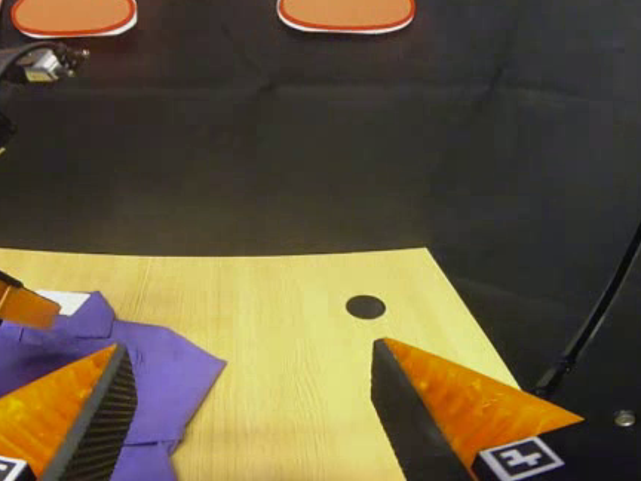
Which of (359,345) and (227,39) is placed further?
(359,345)

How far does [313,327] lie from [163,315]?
0.614ft

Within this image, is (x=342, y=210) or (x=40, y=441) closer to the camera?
(x=40, y=441)

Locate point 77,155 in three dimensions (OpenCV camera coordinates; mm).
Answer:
(-304, -114, 535)

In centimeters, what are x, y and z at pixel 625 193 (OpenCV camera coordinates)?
(54.3, -5.9, 71.6)

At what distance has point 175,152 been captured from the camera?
56.0 cm

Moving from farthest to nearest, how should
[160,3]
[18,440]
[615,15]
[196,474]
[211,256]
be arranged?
[211,256]
[615,15]
[160,3]
[196,474]
[18,440]

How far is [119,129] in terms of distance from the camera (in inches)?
20.48

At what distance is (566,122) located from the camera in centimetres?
61.1

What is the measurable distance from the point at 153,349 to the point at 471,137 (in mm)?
505

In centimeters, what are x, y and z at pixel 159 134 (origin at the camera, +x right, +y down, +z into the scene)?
(-19.3, -14.2, 53.6)

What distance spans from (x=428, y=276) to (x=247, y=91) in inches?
15.91

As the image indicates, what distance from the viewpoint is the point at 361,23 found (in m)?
0.474

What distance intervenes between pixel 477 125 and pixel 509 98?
0.203ft

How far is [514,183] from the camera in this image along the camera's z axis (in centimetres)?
67.6

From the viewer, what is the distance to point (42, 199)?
581 millimetres

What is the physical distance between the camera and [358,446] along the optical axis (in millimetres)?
417

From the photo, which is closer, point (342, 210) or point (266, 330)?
point (266, 330)

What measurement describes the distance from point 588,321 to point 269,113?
0.732m

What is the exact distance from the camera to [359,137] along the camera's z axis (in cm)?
59.4

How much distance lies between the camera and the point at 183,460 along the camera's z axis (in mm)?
377

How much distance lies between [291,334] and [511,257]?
1.381 ft

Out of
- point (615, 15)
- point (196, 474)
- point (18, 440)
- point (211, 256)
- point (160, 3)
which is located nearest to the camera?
point (18, 440)
